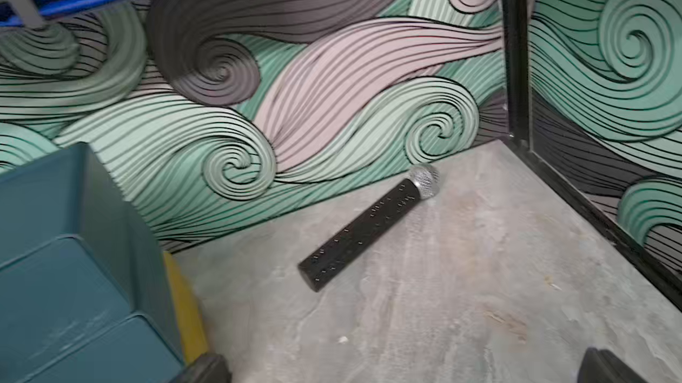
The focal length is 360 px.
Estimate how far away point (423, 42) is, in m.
0.578
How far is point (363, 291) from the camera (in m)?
0.424
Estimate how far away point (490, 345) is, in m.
0.345
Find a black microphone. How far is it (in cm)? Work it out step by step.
Position in the image: (364, 230)
Opposite edges: (304, 279), (436, 171)
Size in pixels = √((436 − 304)² + (279 − 171)²) = 171 px
Real size ≈ 23.3 cm
Depth = focal length × real size / size in pixels = 360 × 23.3 / 171 = 49.1 cm
